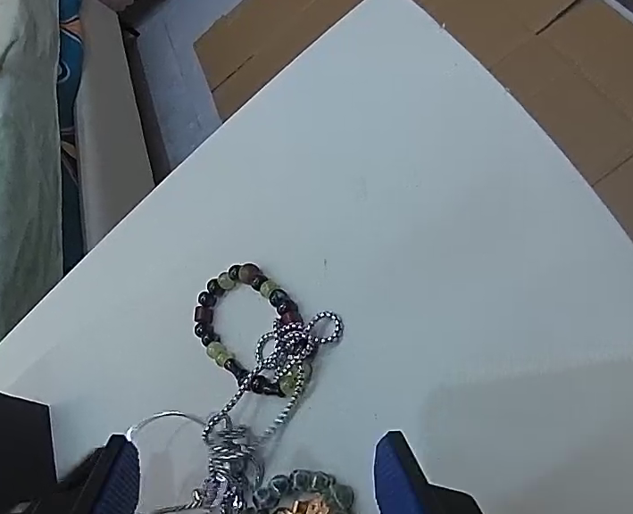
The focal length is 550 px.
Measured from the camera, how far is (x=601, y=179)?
62.5 cm

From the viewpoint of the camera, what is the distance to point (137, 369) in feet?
0.94

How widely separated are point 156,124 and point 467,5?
0.78 m

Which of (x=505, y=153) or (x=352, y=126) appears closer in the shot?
(x=505, y=153)

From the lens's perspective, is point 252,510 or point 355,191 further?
point 355,191

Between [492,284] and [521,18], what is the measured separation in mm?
758

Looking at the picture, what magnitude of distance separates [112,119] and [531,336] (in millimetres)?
1000

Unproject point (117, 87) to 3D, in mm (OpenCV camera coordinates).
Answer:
(-437, -389, 1139)

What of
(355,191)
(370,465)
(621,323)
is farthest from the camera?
(355,191)

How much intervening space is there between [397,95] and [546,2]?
70.1 centimetres

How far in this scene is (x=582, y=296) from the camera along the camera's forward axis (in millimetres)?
169

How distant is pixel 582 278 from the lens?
171 millimetres

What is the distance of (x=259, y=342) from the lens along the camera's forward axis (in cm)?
24.4

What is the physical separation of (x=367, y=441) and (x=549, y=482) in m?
0.07

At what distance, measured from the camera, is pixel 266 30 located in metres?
1.16

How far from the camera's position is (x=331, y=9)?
3.474 ft

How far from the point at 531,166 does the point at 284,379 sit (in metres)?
0.13

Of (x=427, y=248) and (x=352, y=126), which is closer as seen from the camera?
(x=427, y=248)

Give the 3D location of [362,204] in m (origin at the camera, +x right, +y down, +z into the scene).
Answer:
(0.020, -0.023, 0.240)

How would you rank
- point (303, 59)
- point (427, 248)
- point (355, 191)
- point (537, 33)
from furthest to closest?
1. point (537, 33)
2. point (303, 59)
3. point (355, 191)
4. point (427, 248)

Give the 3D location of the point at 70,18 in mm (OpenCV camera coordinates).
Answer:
(-583, -603, 1163)

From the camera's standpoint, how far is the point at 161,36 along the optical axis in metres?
1.48

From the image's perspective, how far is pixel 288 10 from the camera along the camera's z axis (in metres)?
1.15
